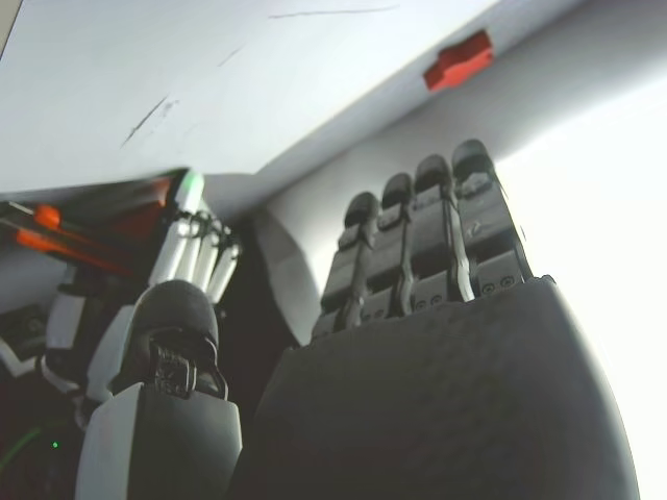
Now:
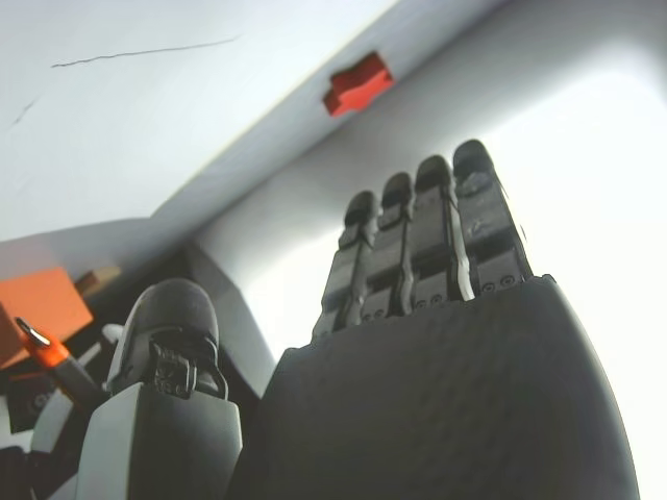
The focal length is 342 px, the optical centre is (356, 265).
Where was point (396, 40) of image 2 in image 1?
[506, 19]
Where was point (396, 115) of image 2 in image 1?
[483, 93]
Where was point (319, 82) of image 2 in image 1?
[427, 57]
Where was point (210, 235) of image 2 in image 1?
[281, 202]
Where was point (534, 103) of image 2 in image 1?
[627, 89]
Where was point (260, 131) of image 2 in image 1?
[364, 101]
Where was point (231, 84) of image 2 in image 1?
[369, 54]
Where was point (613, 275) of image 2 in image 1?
out of view
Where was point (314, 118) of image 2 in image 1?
[411, 91]
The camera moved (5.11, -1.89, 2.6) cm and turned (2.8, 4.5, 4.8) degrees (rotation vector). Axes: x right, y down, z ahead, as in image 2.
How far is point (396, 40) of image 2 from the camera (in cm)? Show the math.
In image 1: (506, 19)
Lens distortion: small
With the camera's turn undone = (506, 19) rotated by (-2.8, -4.5, -4.8) degrees = (452, 40)
Shift in x = 452 − 396 = 56 px
Pixels from centre = 452 − 356 = 96 px
Depth = (focal length × move right − pixels from centre × move ahead) / shift = (342 × 5.11 − 96 × 2.6) / 56 = (1747.62 − 249.6) / 56 = 1498.02 / 56 = 26.8 cm
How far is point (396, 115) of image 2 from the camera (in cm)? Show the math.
In image 1: (483, 93)
Lens distortion: small
With the camera's turn undone = (483, 93) rotated by (-2.8, -4.5, -4.8) degrees = (437, 109)
Shift in x = 437 − 396 = 41 px
Pixels from centre = 437 − 356 = 81 px
Depth = (focal length × move right − pixels from centre × move ahead) / shift = (342 × 5.11 − 81 × 2.6) / 41 = (1747.62 − 210.6) / 41 = 1537.02 / 41 = 37.5 cm
